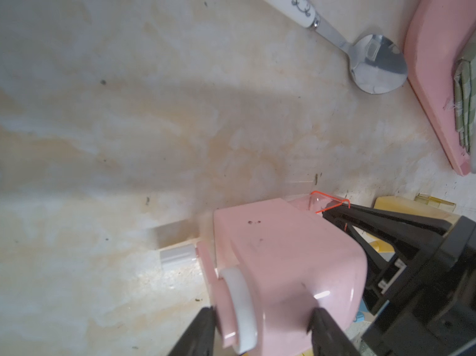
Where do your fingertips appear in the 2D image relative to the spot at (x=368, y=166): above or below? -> Below
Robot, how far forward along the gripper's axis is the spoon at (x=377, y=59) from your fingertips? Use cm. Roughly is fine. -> 12 centimeters
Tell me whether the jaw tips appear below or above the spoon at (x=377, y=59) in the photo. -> Below
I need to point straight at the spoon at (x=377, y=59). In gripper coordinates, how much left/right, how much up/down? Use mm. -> Right: 93 millimeters, up: 100 millimeters
